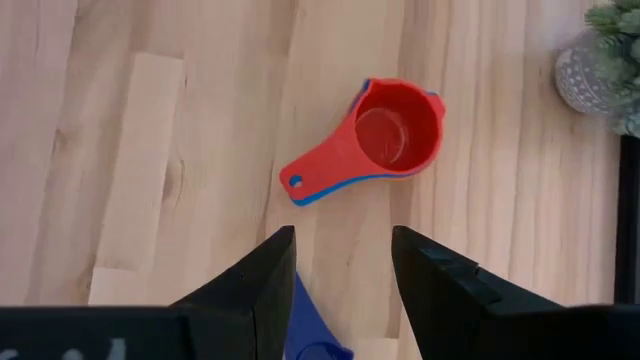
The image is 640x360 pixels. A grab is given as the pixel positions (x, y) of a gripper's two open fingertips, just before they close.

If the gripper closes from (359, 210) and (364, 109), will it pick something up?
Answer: No

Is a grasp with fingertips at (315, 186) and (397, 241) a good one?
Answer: No

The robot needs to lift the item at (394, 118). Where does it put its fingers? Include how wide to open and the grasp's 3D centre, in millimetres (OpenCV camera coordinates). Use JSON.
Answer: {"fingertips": [[328, 118], [401, 189]], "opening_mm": 90, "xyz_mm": [42, -24, 284]}

